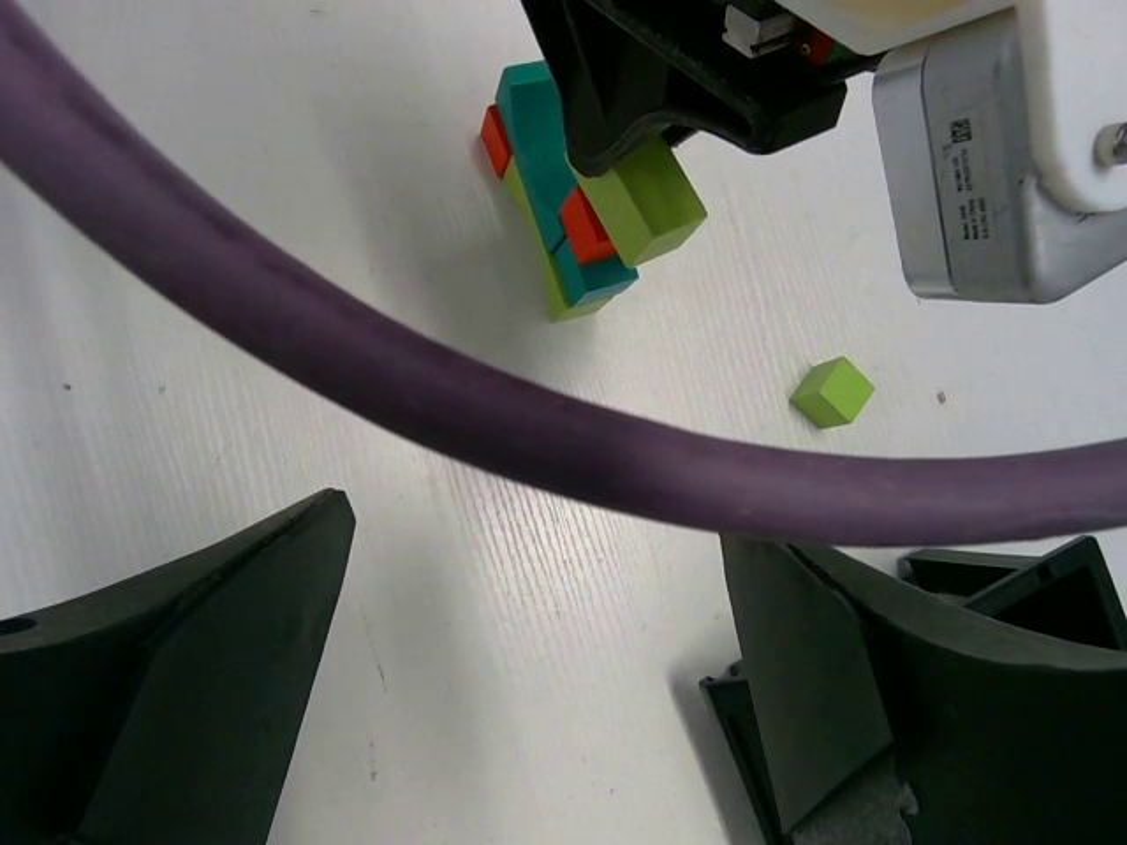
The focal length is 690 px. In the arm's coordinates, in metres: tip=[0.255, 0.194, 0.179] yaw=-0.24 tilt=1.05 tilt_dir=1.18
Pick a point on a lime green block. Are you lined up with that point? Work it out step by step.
Lime green block: pixel (647, 206)
Spot straight below the gripper: (534, 509)
Gap right in the image ≈ 0.050 m
Gap up in the image ≈ 0.104 m
Image right, in the arm's axes = (cos(yaw), sin(yaw)) = (cos(-0.24), sin(-0.24)) = (0.971, -0.238)
Image up, in the arm's axes = (-sin(yaw), cos(yaw)) = (0.238, 0.971)
Move = gap right · image right + gap up · image up = 0.050 · (0.971, -0.238) + 0.104 · (0.238, 0.971) = (0.073, 0.089) m
New position = tip + move = (0.255, 0.194) + (0.073, 0.089) = (0.328, 0.283) m
Distance to move = √(0.073² + 0.089²) = 0.115 m
Lined up (within 0.02 m)? 0.115 ≥ 0.02, so no
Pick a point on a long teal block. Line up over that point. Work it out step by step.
Long teal block: pixel (589, 282)
Spot straight below the gripper: (534, 509)
Gap right in the image ≈ 0.048 m
Gap up in the image ≈ 0.099 m
Image right, in the arm's axes = (cos(yaw), sin(yaw)) = (cos(-0.24), sin(-0.24)) = (0.971, -0.238)
Image up, in the arm's axes = (-sin(yaw), cos(yaw)) = (0.238, 0.971)
Move = gap right · image right + gap up · image up = 0.048 · (0.971, -0.238) + 0.099 · (0.238, 0.971) = (0.070, 0.085) m
New position = tip + move = (0.255, 0.194) + (0.070, 0.085) = (0.325, 0.279) m
Distance to move = √(0.070² + 0.085²) = 0.110 m
Lined up already (within 0.02 m)? 0.110 ≥ 0.02, so no
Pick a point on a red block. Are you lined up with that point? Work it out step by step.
Red block: pixel (589, 238)
Spot straight below the gripper: (534, 509)
Gap right in the image ≈ 0.041 m
Gap up in the image ≈ 0.109 m
Image right, in the arm's axes = (cos(yaw), sin(yaw)) = (cos(-0.24), sin(-0.24)) = (0.971, -0.238)
Image up, in the arm's axes = (-sin(yaw), cos(yaw)) = (0.238, 0.971)
Move = gap right · image right + gap up · image up = 0.041 · (0.971, -0.238) + 0.109 · (0.238, 0.971) = (0.066, 0.096) m
New position = tip + move = (0.255, 0.194) + (0.066, 0.096) = (0.321, 0.290) m
Distance to move = √(0.066² + 0.096²) = 0.116 m
Lined up (within 0.02 m)? 0.116 ≥ 0.02, so no
